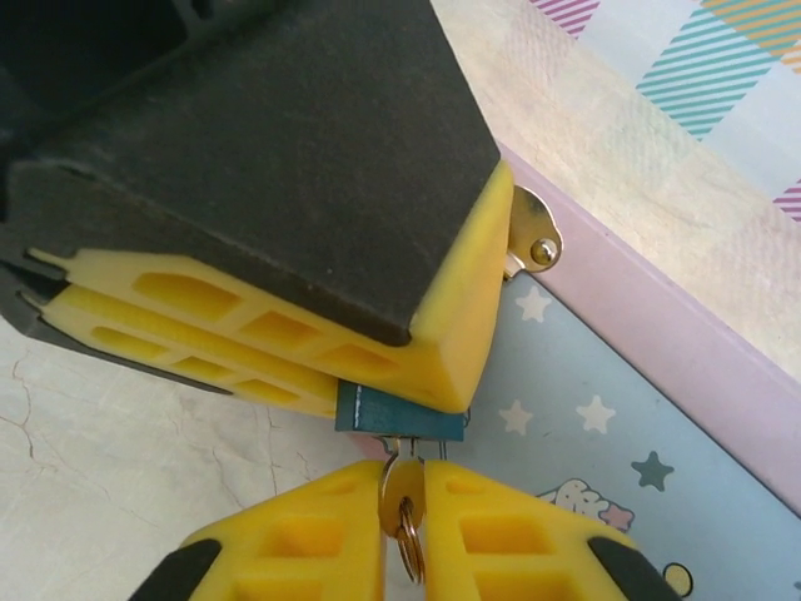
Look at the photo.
fingertip closer (the tin located at (x=601, y=426) or the key located at (x=396, y=473)): the key
vertical aim offset for the padlock located at (x=398, y=411), gripper frame: up by 22mm
the padlock located at (x=398, y=411) depth from viewpoint: 78mm
